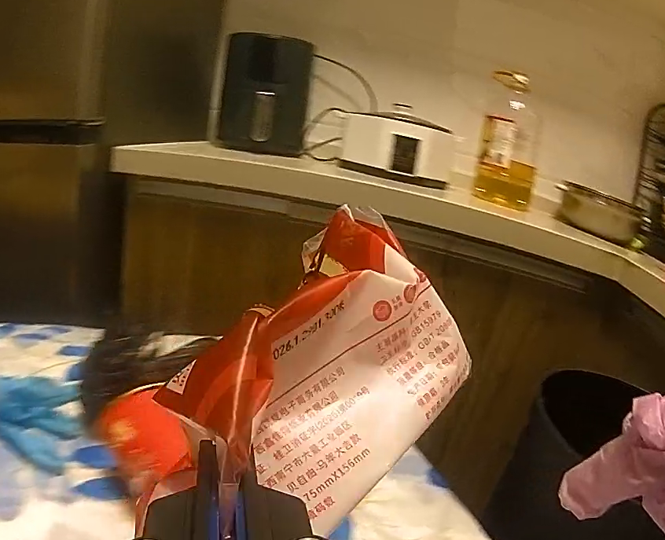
Please report the distance between the lens and the spot at column 462, row 141. [centimetres] -> Approximately 134 cm
Would you say the spot at column 453, row 273 sits under 170 cm away from the camera? -> Yes
distance the spot at column 275, row 215 and the spot at column 110, row 426
[centimetres] -> Approximately 66 cm
